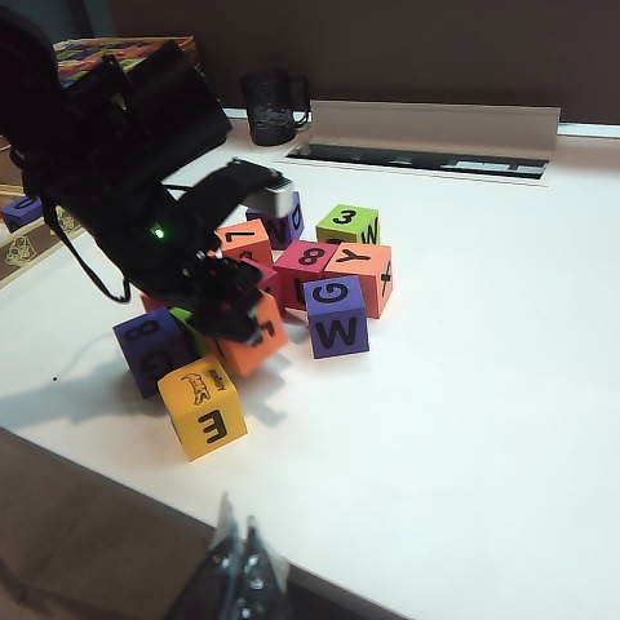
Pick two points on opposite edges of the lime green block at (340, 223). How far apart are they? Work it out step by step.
True size ≈ 6.4 cm
Edges: (318, 223), (379, 224)
Size in pixels = √((379 − 318)² + (224 − 223)²) = 61 px
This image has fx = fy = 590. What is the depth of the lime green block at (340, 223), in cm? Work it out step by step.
Distance from the camera = focal length × true size ÷ size in pixels = 590 × 6.4 ÷ 61 = 61.9 cm
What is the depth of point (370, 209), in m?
0.624
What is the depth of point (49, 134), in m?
0.322
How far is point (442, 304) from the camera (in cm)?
56.0
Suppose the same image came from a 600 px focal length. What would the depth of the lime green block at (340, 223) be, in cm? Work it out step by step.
Distance from the camera = focal length × true size ÷ size in pixels = 600 × 6.4 ÷ 61 = 63.0 cm
